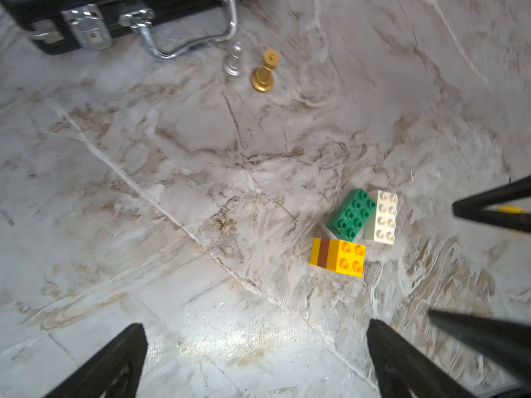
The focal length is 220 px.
sideways alignment to the white studded lego brick at column 381, row 223 (inches): right 6.4
distance from fingertips to the green brick at column 357, row 208 (inches): 9.1
forward distance from the jaw tips along the approach axis to the white studded lego brick at column 381, row 223 (inches): 7.4
